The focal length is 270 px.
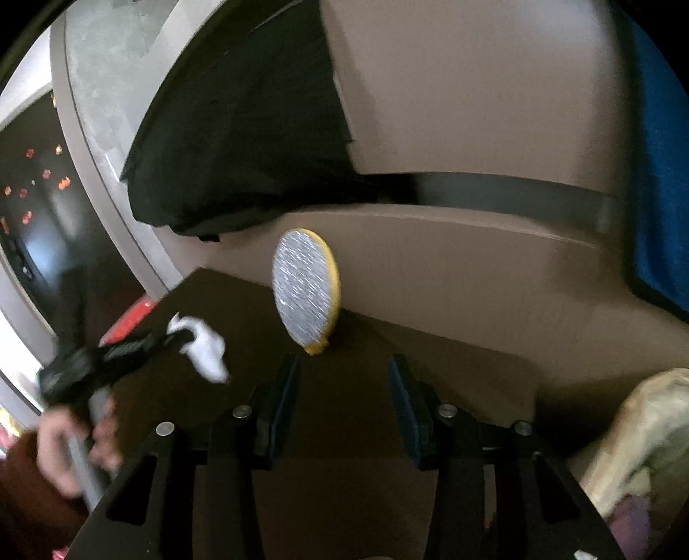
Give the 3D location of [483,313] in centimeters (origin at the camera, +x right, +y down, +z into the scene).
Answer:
(9.6, 1.5, 16.4)

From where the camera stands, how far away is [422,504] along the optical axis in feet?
0.384

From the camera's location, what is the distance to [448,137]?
105 millimetres

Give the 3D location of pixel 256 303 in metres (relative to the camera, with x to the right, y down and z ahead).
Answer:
(-0.112, 0.014, 0.327)

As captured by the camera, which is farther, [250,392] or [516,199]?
[250,392]

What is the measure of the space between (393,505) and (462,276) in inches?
5.96

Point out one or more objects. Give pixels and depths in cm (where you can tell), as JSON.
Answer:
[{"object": "pale crumpled bag", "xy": [637, 431]}, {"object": "tissue", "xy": [207, 348]}, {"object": "disc", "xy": [306, 287], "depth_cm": 20.8}]

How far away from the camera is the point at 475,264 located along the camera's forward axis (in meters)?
0.145

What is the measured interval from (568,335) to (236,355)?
0.299 metres

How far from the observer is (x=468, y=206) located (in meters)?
0.141

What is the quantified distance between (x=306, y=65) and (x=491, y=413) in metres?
0.241

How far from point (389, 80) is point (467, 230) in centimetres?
9.1

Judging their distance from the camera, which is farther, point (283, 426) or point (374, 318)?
point (374, 318)

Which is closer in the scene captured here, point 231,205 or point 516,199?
point 516,199

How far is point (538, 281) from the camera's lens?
123 millimetres

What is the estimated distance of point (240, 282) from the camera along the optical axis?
15.03 inches

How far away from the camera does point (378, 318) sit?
0.797ft

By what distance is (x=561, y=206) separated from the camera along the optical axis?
0.315ft
